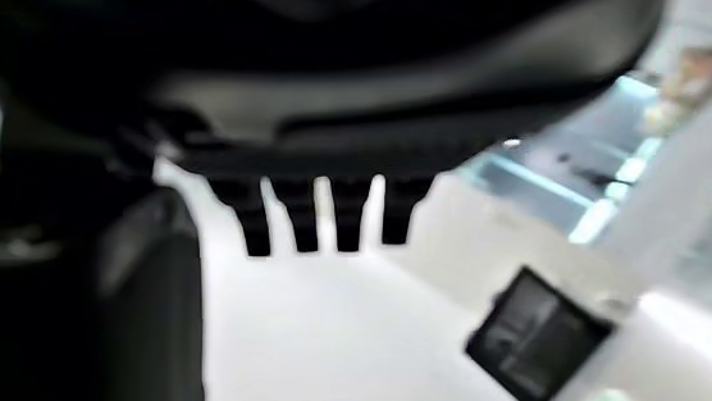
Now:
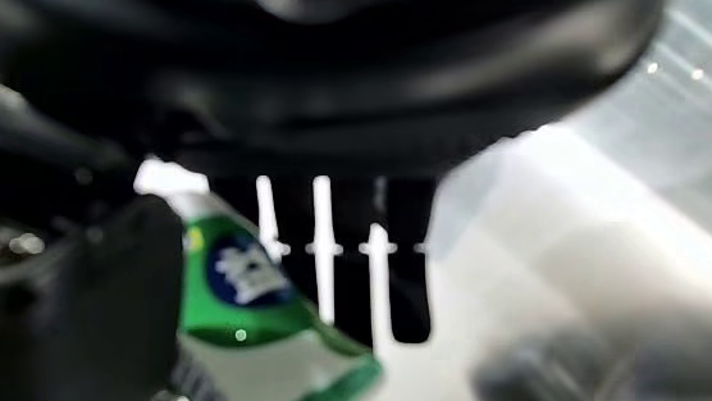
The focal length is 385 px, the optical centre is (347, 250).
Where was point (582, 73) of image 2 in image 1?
on the gripper
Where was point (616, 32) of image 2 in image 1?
on the gripper
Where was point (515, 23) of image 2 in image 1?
on the gripper
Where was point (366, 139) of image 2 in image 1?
on the gripper
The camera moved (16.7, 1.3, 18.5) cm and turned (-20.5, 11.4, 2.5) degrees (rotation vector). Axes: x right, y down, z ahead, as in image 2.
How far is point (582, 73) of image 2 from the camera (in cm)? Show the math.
Same point in image 1: it moves with the camera, so can't triangulate
Depth by eye ≈ 4.9 cm
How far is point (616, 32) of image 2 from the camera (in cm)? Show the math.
Same point in image 1: it moves with the camera, so can't triangulate
Depth by eye ≈ 4.6 cm
